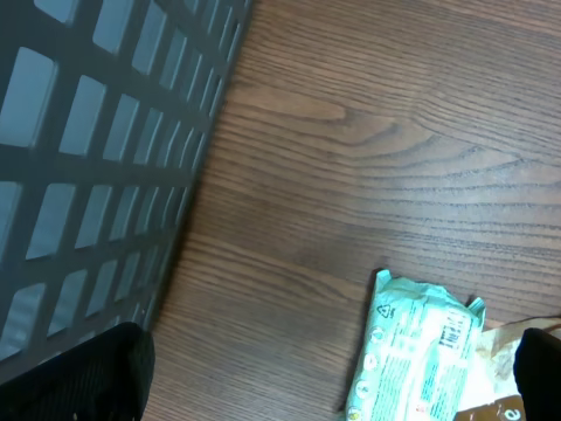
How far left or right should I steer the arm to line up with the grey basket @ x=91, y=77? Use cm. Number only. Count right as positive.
-7.5

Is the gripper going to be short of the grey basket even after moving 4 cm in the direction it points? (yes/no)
yes

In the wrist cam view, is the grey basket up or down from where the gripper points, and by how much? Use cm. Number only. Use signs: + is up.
5.7

